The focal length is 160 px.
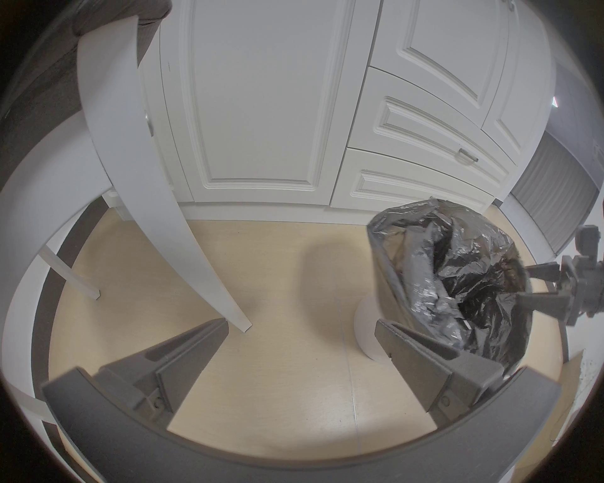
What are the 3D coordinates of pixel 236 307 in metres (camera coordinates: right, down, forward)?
(-0.096, 0.096, 0.220)

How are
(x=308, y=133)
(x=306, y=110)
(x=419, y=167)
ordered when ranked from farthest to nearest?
(x=419, y=167), (x=308, y=133), (x=306, y=110)

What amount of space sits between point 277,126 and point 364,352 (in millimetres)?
518

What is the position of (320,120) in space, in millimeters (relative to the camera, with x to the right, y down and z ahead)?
(38, -252, 287)

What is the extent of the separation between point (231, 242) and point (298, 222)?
218 mm

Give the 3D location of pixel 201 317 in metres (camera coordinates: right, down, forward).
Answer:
(-0.230, 0.171, 0.316)

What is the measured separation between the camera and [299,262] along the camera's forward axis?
0.44 m

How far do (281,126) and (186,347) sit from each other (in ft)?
1.23

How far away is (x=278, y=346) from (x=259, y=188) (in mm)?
382

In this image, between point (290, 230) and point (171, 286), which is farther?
point (290, 230)

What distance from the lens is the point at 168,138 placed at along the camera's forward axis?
0.27m

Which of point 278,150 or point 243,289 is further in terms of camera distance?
point 243,289

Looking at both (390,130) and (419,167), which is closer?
(390,130)

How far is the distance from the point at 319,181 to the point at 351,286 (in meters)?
0.29

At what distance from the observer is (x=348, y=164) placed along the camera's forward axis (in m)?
0.37

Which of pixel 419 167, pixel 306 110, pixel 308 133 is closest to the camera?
pixel 306 110

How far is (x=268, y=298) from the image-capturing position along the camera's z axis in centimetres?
36.9

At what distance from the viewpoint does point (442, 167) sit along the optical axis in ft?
1.18

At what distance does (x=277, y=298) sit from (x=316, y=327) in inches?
4.49

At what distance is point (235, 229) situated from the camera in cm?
48.8

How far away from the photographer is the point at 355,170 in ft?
1.26

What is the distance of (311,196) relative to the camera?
1.446 ft

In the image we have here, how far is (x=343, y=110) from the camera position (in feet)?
0.89
